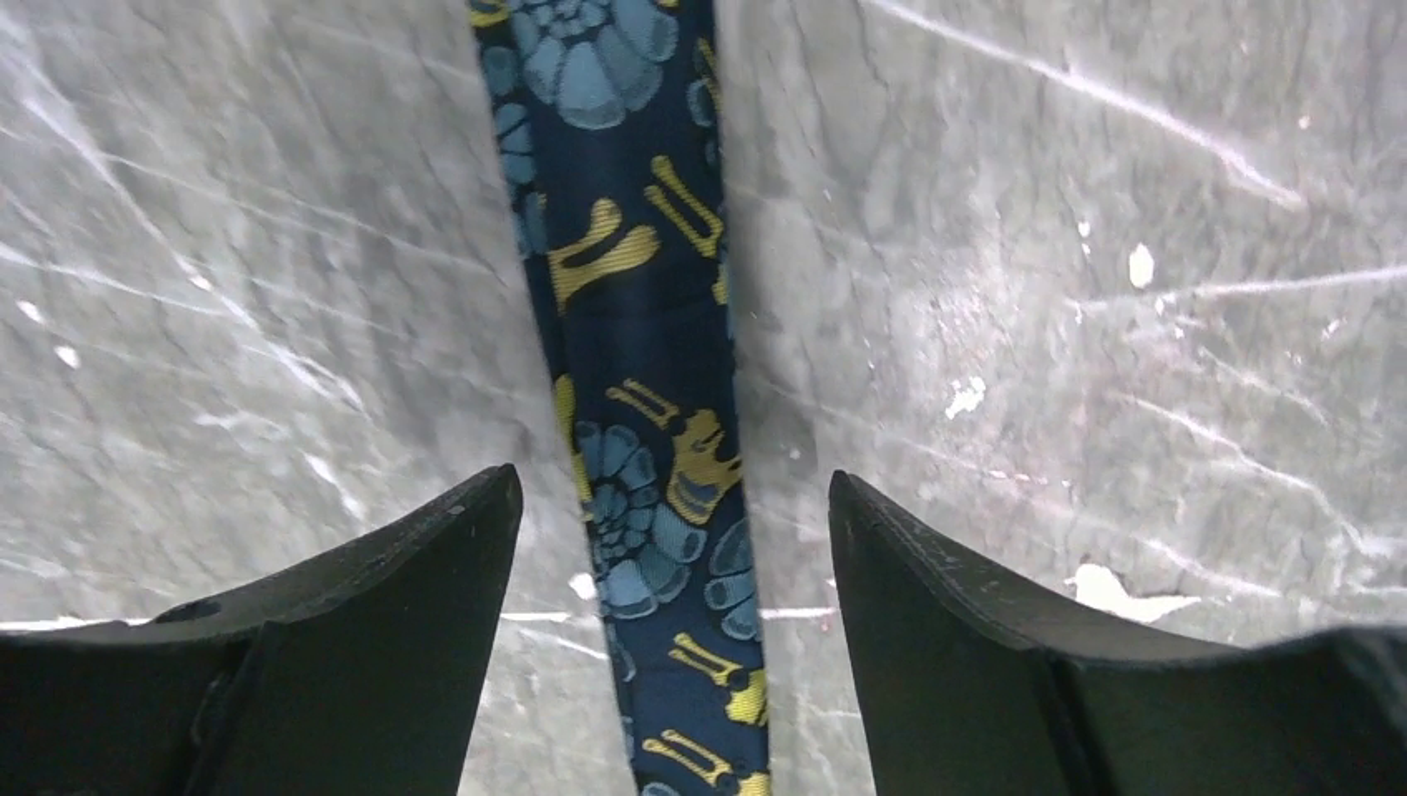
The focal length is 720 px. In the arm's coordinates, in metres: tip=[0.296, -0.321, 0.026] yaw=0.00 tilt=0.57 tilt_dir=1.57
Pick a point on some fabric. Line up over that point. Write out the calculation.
Fabric: pixel (598, 65)
Going straight down, the gripper lands at: (672, 486)
Error right in the picture ≈ -0.012 m
Error up in the picture ≈ 0.080 m
Picture right, in the arm's axes = (cos(yaw), sin(yaw)) = (cos(0.00), sin(0.00)) = (1.000, 0.000)
Picture up, in the arm's axes = (-sin(yaw), cos(yaw)) = (0.000, 1.000)
Move = error right · picture right + error up · picture up = -0.012 · (1.000, 0.000) + 0.080 · (0.000, 1.000) = (-0.012, 0.080) m
New position = tip + move = (0.296, -0.321) + (-0.012, 0.080) = (0.284, -0.241) m
Distance to move = √((-0.012)² + 0.080²) = 0.081 m
Lined up already (within 0.02 m)? 0.081 ≥ 0.02, so no
